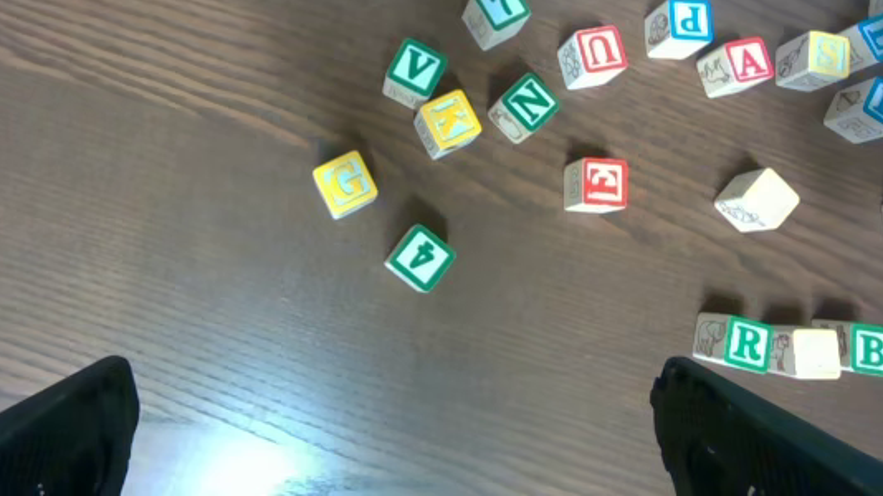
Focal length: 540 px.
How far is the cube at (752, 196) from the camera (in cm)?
33.8
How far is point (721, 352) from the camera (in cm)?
32.8
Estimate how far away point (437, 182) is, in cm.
35.6
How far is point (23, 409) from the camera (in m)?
0.075
